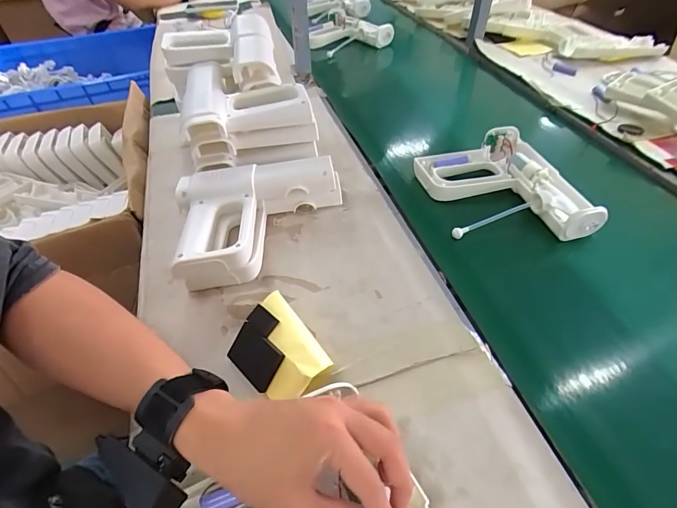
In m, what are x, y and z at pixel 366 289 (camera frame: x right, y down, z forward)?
(0.033, 0.041, 0.453)

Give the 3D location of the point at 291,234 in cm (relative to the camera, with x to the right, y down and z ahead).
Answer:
(-6.3, -2.6, 52.7)

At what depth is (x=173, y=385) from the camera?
0.277m

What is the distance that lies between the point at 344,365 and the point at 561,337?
0.284m

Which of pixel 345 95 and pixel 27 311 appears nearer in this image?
pixel 27 311

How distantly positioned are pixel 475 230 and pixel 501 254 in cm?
4.6

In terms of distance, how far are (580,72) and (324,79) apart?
1.918ft

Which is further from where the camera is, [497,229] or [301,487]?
[497,229]

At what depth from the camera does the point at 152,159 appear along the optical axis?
659mm

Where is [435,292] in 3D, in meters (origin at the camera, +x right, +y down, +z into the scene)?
(0.110, 0.044, 0.445)

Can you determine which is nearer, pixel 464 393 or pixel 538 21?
pixel 464 393

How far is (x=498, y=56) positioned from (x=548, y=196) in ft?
1.848

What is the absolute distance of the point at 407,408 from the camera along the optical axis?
35.3 cm

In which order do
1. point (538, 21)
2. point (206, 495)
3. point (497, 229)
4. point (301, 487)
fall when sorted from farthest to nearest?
1. point (538, 21)
2. point (497, 229)
3. point (206, 495)
4. point (301, 487)

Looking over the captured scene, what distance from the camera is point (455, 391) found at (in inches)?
14.20

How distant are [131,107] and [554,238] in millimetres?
808

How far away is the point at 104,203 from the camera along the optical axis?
59.9cm

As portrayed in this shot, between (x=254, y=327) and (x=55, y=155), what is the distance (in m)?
0.667

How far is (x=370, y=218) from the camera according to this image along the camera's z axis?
531mm

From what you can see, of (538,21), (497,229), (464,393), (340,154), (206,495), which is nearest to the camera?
(206,495)

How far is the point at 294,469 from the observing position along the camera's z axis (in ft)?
0.765

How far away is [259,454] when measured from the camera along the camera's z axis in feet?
0.787

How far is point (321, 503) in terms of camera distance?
0.805 feet
